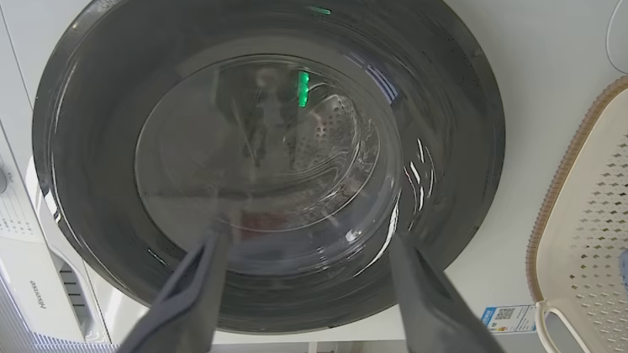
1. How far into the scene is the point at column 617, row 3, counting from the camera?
0.376 meters
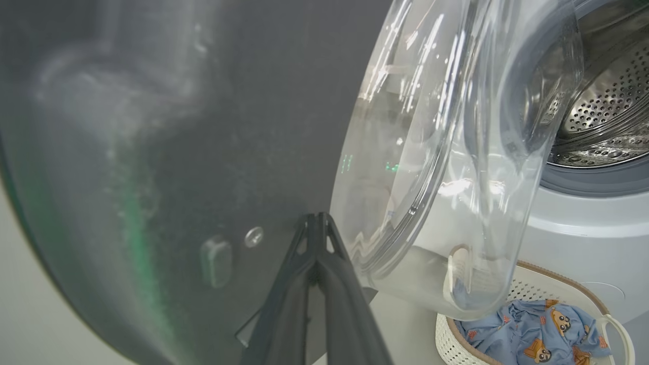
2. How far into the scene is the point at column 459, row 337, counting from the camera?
0.375 meters
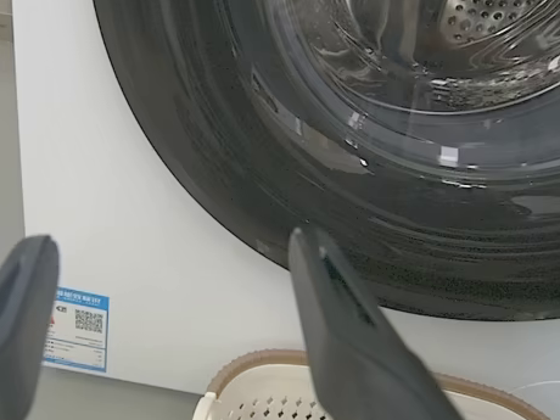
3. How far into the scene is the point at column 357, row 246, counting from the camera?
0.417 meters
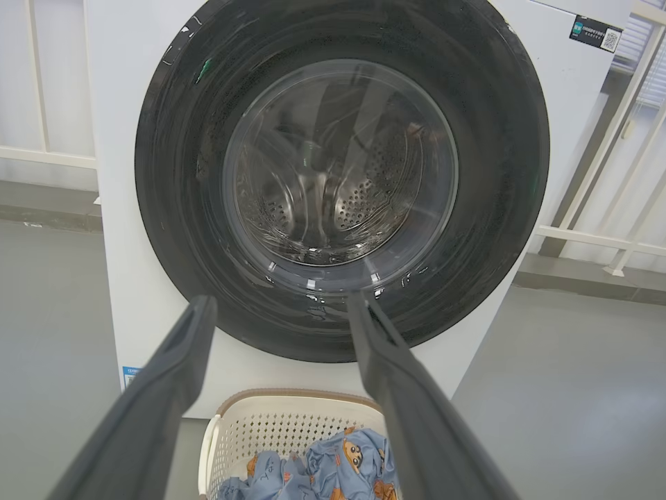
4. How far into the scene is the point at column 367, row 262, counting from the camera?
0.508 meters
